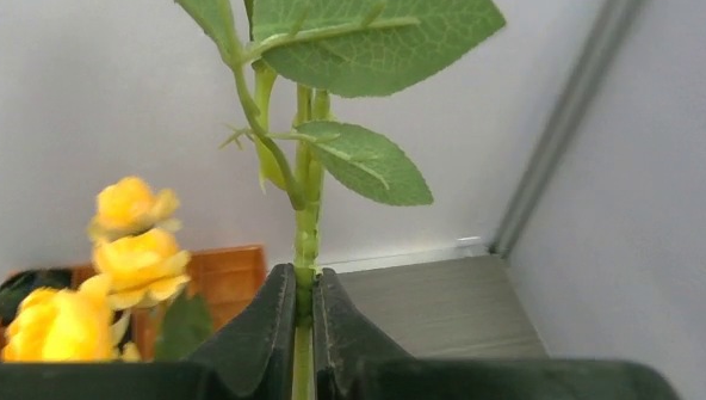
**Question:** how far past point <32, 302> is point <494, 256>, depth-wise
I need it in inches.
**Answer:** Approximately 24.8in

**Question:** quick check: point <514, 260> or point <129, 94> closer to cam?
**Answer:** Point <129, 94>

**Question:** distance camera point <171, 245>
I need it in inches.
**Answer:** Approximately 11.8in

**Question:** What's the range from the camera to point <499, 237> in inches?
**Answer:** Approximately 32.4in

**Question:** Can you tell how far point <173, 72> is from the camera in inches?
**Answer:** Approximately 20.1in

**Question:** Between point <494, 256> and point <171, 245>, how far is it in inches?
**Answer:** Approximately 24.4in

